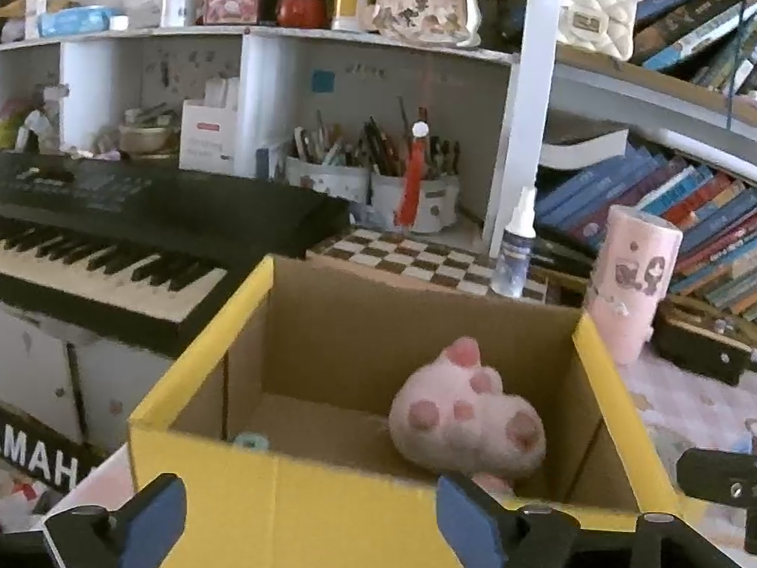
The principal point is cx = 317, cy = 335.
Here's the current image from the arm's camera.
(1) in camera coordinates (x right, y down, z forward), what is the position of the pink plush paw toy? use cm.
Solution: (9.7, 4.7, 34.2)
